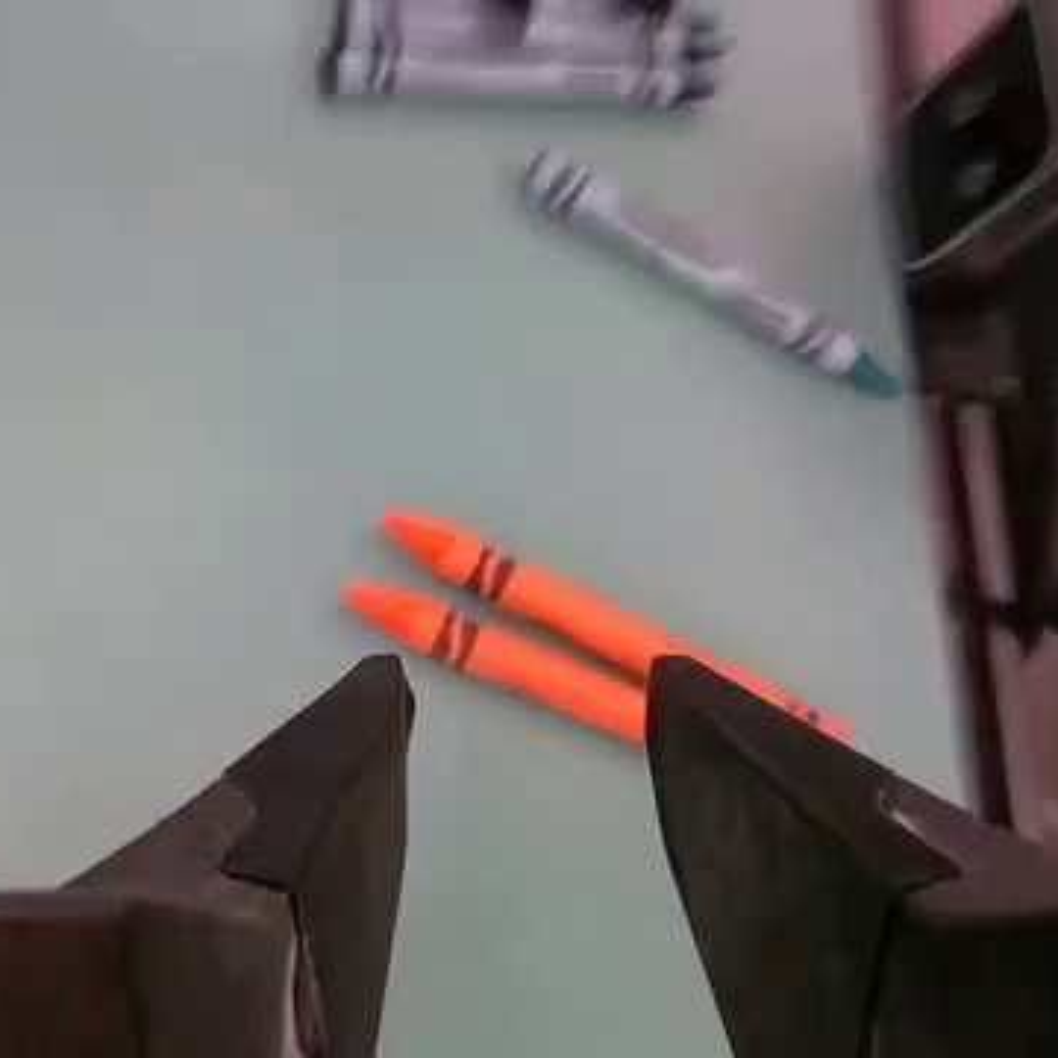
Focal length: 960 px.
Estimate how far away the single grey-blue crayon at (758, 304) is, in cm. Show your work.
Physical span ≈ 9.2 cm
Endpoints: (526, 168), (901, 388)
Apparent span = √((901 − 526)² + (388 − 168)²) = 435 px
Distance = focal length × physical span ÷ apparent span = 960 × 9.2 ÷ 435 = 20.3 cm
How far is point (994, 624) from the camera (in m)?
0.189
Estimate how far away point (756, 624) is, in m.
0.177
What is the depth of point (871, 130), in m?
0.230
